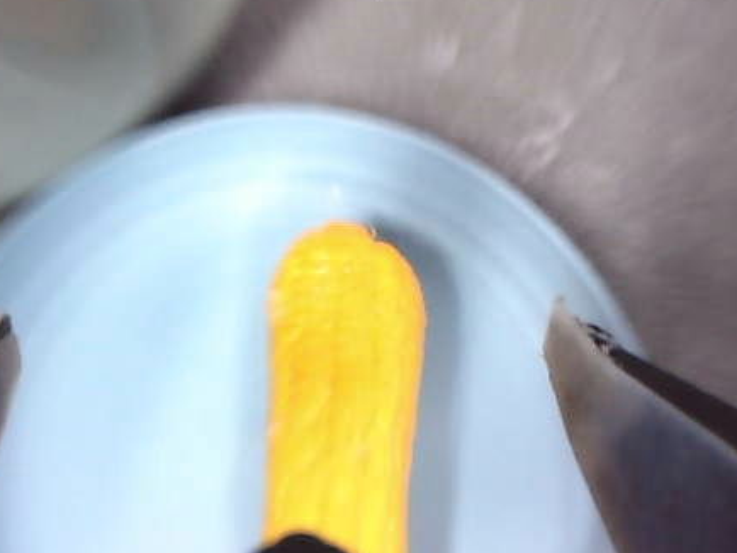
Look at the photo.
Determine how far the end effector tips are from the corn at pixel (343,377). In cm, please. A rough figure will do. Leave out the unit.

6

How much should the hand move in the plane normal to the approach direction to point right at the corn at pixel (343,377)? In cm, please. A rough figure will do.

right: 1, down: 4

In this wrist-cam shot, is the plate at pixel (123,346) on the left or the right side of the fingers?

left

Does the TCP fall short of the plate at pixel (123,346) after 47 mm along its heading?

Yes.

